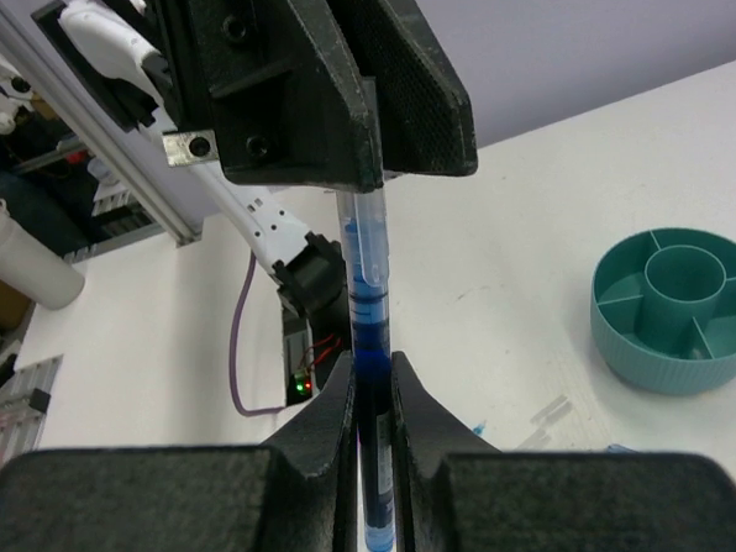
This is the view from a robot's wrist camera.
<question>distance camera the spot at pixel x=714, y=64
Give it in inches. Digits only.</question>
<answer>30.0</answer>
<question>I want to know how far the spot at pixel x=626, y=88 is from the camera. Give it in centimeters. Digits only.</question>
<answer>77.4</answer>
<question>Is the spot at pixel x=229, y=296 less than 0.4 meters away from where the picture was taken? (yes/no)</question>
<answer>no</answer>
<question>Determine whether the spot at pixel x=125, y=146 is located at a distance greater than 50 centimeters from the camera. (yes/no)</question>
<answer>yes</answer>
